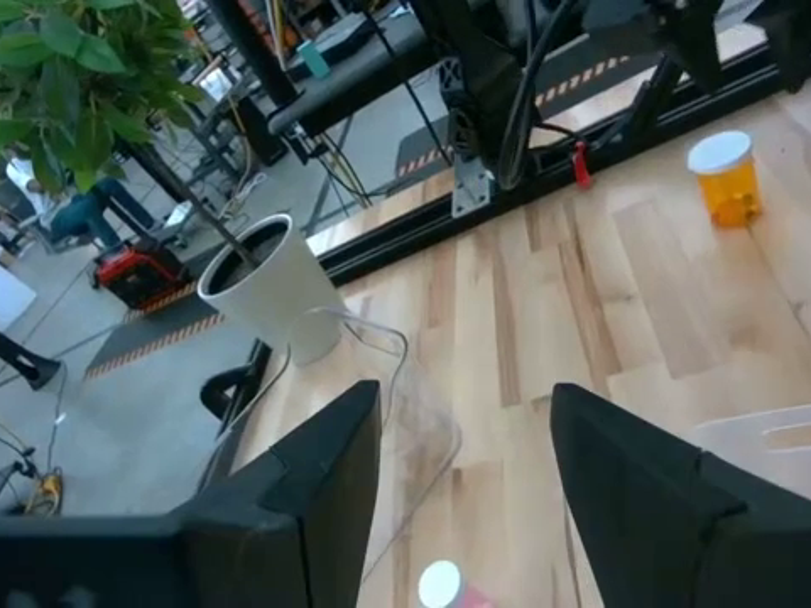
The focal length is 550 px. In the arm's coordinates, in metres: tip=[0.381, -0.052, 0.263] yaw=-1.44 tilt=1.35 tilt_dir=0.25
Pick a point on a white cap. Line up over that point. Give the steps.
White cap: pixel (718, 151)
Where the gripper would land: below the image
Offset right in the image ≈ 0.171 m
Offset up in the image ≈ 0.352 m
Image right, in the arm's axes = (cos(yaw), sin(yaw)) = (cos(-1.44), sin(-1.44)) = (0.130, -0.991)
Image up, in the arm's axes = (-sin(yaw), cos(yaw)) = (0.991, 0.130)
Move = offset right * image right + offset up * image up = 0.171 * (0.130, -0.991) + 0.352 * (0.991, 0.130) = (0.371, -0.124) m
Target = tip + move = (0.381, -0.052) + (0.371, -0.124) = (0.752, -0.176) m
Length of the move = sqrt(0.371^2 + (-0.124)^2) = 0.391 m
Lined up before the move (within 0.02 m)? 0.391 >= 0.02, so no
